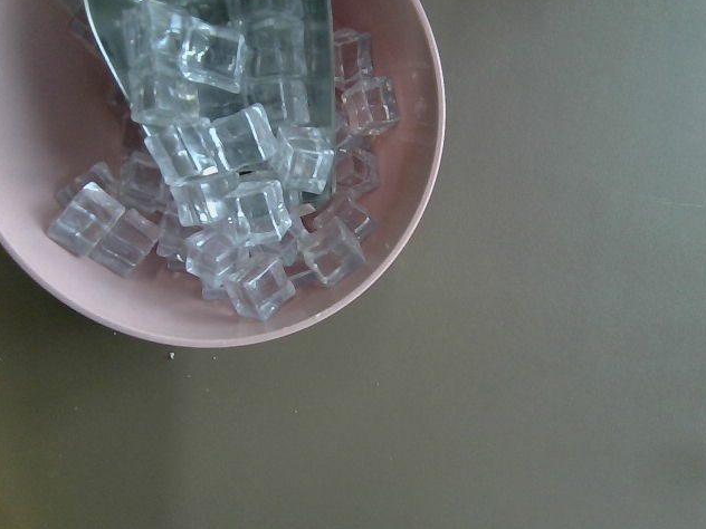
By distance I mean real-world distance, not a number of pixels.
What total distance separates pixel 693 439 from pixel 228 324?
336mm

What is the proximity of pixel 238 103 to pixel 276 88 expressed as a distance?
0.02 m

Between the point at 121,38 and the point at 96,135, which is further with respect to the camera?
the point at 96,135

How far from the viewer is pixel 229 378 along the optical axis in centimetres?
31.8

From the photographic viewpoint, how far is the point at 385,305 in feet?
1.07

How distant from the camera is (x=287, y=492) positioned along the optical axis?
0.33 m

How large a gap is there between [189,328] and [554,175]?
0.793 ft

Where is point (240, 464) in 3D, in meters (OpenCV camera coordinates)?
(-0.070, 0.126, 0.324)

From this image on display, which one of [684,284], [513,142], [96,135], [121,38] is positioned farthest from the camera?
[684,284]

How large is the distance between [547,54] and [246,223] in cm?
22.5

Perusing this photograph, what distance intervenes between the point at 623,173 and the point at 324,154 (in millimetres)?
222

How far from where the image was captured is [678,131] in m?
0.34

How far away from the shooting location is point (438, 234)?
0.33 m

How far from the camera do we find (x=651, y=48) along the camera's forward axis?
0.33 m

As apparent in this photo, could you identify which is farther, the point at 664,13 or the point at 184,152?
the point at 664,13

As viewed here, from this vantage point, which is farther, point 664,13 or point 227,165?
point 664,13

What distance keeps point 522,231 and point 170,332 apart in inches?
8.77

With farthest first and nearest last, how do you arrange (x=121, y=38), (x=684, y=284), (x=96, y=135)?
(x=684, y=284) > (x=96, y=135) > (x=121, y=38)

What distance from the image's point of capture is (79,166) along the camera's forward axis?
26.4 cm

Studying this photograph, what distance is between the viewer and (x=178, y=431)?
317 mm

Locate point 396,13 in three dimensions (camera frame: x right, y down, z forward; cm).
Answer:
(1.9, -11.3, 23.1)

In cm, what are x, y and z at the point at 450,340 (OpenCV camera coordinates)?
(6.3, 4.9, 33.4)

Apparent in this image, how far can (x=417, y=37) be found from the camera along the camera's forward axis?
22.7cm
